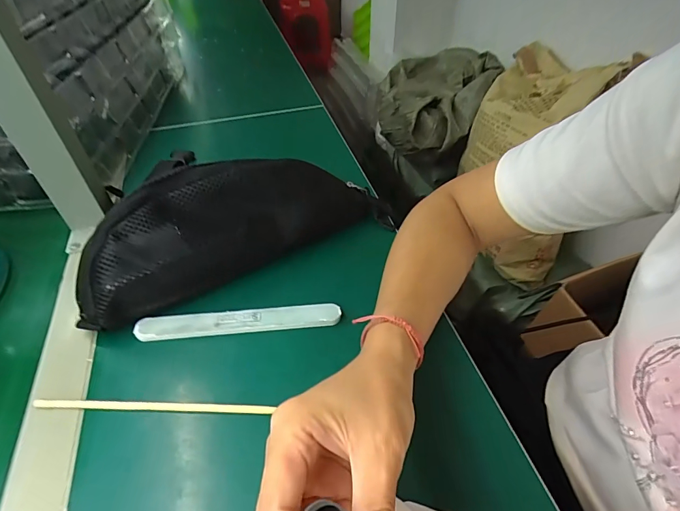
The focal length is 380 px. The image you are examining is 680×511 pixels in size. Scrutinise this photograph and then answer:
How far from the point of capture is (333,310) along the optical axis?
34.0 centimetres

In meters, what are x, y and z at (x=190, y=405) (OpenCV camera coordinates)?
(-0.111, 0.112, 0.286)

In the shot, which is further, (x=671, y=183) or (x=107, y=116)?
(x=107, y=116)

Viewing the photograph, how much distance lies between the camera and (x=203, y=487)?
0.254 metres

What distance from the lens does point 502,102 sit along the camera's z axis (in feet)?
3.154

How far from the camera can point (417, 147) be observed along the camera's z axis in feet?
3.891

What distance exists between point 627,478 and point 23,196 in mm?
688

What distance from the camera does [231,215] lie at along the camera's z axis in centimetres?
35.7

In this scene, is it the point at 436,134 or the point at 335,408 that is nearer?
the point at 335,408

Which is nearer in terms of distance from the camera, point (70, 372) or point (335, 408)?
point (335, 408)

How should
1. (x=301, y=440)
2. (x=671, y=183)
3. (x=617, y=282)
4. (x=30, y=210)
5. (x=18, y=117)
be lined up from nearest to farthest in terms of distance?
(x=301, y=440), (x=671, y=183), (x=18, y=117), (x=30, y=210), (x=617, y=282)

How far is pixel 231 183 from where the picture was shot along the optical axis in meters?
0.351

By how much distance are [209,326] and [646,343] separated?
0.326 metres

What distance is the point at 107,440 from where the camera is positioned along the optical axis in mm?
275

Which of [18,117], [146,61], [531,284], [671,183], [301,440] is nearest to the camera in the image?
[301,440]

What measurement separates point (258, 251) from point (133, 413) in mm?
165

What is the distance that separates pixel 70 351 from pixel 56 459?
0.084 metres

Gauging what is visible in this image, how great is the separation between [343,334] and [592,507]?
0.288m

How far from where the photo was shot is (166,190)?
1.101 feet

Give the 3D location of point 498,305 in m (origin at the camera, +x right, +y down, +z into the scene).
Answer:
(0.431, 0.136, 1.045)

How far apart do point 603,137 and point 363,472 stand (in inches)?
9.57

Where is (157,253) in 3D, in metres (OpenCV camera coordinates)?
(-0.155, -0.001, 0.325)

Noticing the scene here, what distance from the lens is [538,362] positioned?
1.902ft
